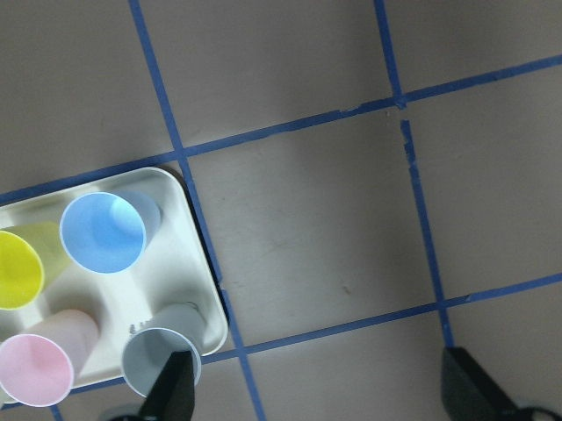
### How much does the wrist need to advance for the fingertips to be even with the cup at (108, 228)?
I'd say 25.2 cm.

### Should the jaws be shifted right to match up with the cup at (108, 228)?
No.

